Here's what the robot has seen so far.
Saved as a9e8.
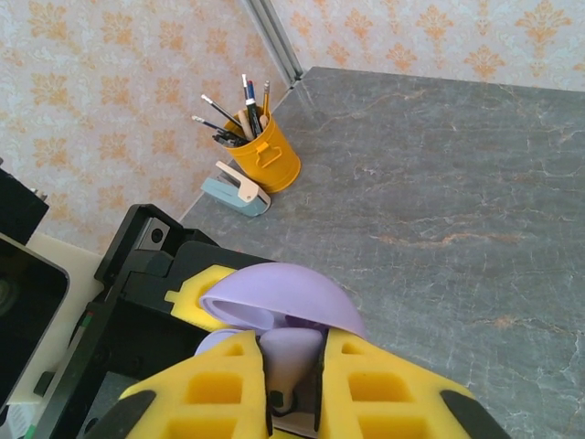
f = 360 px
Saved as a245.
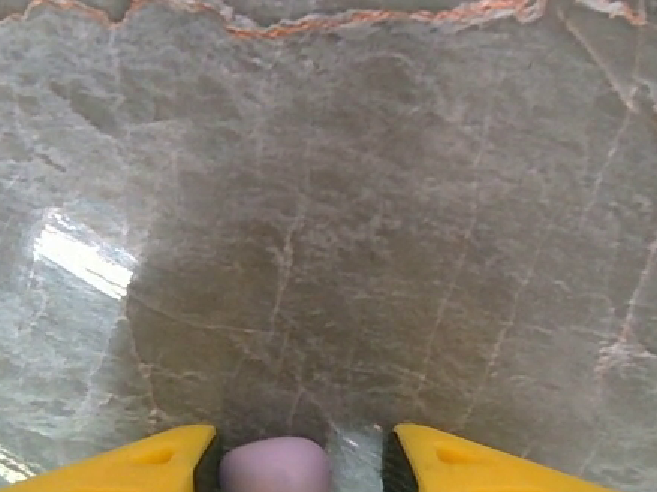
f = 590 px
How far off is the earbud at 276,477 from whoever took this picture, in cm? about 8.7 cm
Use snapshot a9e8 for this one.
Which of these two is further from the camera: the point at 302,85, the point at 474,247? the point at 302,85
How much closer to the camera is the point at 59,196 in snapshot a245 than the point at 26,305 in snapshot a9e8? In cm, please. 3.1 cm
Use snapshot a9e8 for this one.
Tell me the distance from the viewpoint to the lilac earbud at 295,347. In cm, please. about 8.6 cm
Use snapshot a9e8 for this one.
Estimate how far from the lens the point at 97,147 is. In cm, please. about 61.0 cm
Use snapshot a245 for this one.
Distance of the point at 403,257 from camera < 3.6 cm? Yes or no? no
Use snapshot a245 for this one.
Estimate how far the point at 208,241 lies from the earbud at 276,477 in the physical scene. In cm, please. about 3.6 cm
